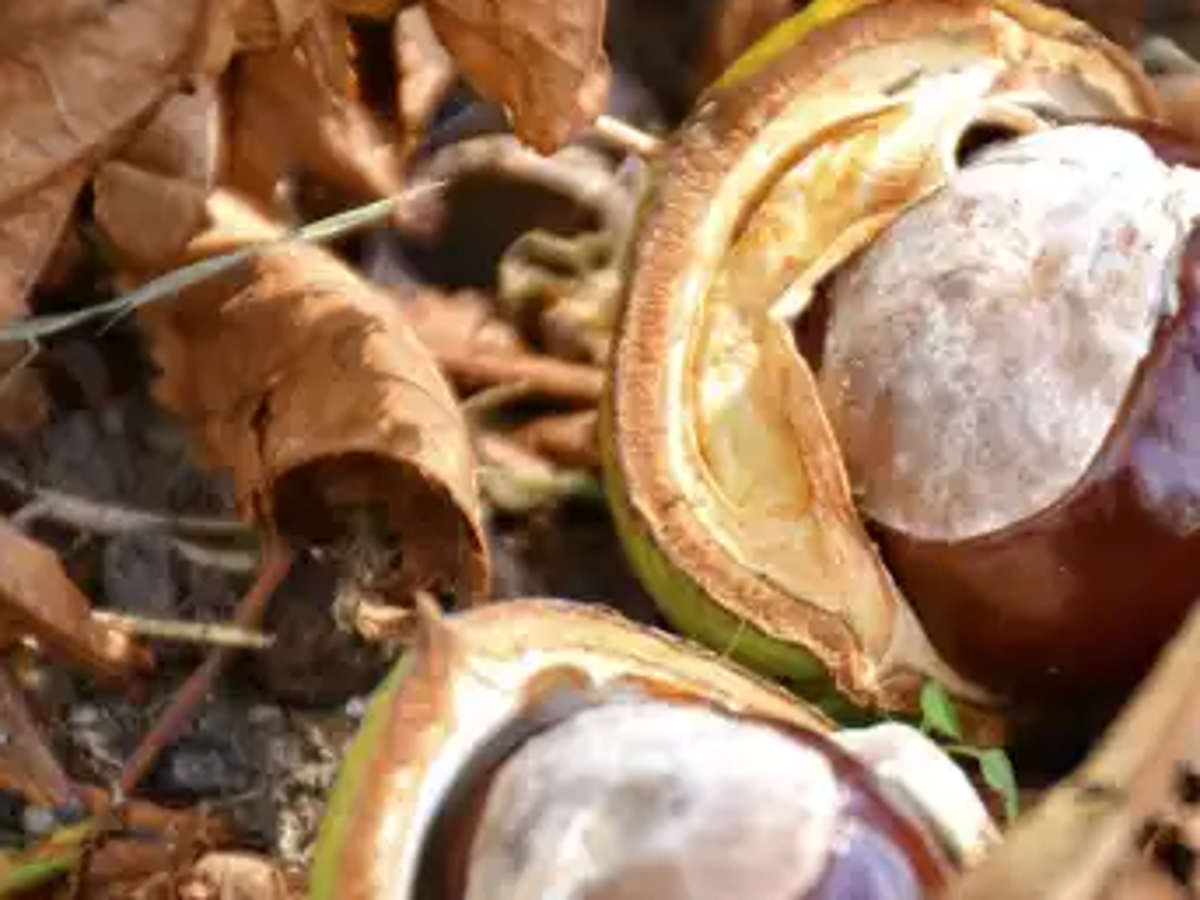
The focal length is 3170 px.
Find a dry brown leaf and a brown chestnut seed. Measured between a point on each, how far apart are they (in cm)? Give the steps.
Dry brown leaf: pixel (320, 400), depth: about 21.8 cm
Brown chestnut seed: pixel (1089, 390), depth: about 20.4 cm
Difference in the image plane: about 5.2 cm
Depth difference = 21.8 - 20.4 = 1.4 cm
Straight-line distance = sqrt(difference in the image plane^2 + depth difference^2) = sqrt(5.2^2 + 1.4^2) = 5.4 cm
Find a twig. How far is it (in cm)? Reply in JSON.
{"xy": [141, 292], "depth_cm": 22.3}
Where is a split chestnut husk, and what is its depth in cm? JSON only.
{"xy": [963, 355], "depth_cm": 20.6}
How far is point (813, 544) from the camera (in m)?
0.213
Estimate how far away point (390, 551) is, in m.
0.223
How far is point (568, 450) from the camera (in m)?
0.235
